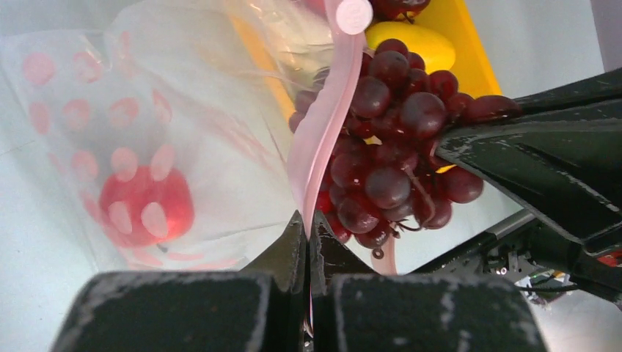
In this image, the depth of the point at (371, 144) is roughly 6.5 in.
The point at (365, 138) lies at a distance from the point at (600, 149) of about 3.8 in.
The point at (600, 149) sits 4.9 in from the camera.
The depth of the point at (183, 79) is 12.9 in.
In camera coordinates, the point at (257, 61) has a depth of 13.7 in.
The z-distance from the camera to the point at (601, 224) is 5.3 in.
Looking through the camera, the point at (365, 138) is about 6.5 in away.
